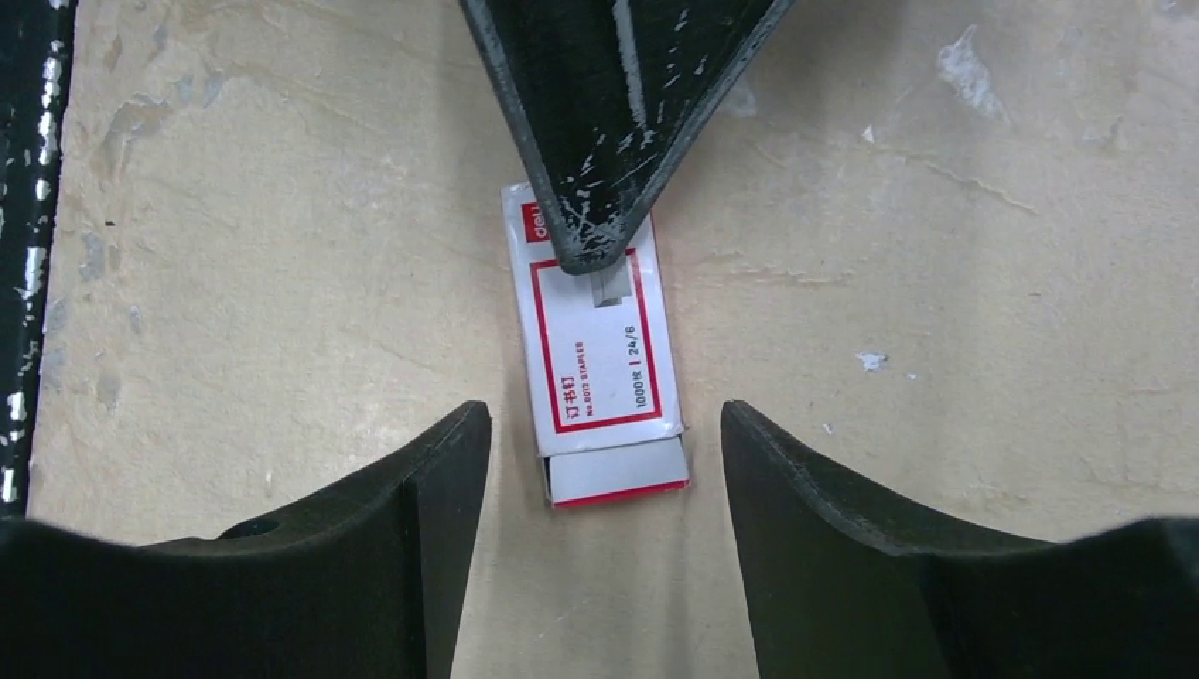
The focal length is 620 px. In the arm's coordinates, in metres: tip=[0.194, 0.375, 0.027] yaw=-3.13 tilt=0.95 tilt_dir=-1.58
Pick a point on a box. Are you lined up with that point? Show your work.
Box: pixel (593, 317)
Where the gripper would land if lowered vertically: (603, 411)
Gap right in the image ≈ -0.003 m
Gap up in the image ≈ 0.023 m
Image right, in the arm's axes = (cos(yaw), sin(yaw)) = (cos(-3.13), sin(-3.13)) = (-1.000, -0.012)
Image up, in the arm's axes = (-sin(yaw), cos(yaw)) = (0.012, -1.000)
Move = gap right * image right + gap up * image up = -0.003 * (-1.000, -0.012) + 0.023 * (0.012, -1.000) = (0.003, -0.023) m
New position = tip + move = (0.194, 0.375) + (0.003, -0.023) = (0.197, 0.352) m
Distance to move = sqrt(0.003^2 + (-0.023)^2) = 0.023 m
Lined up (within 0.02 m)? 0.023 >= 0.02, so no
